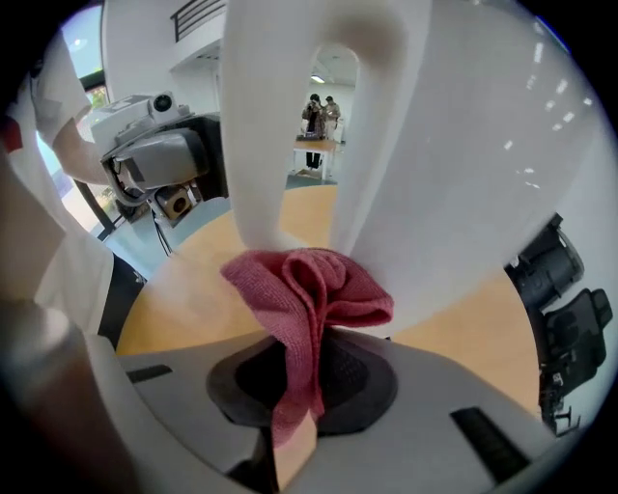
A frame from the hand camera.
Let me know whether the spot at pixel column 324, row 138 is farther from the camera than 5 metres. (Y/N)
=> N.
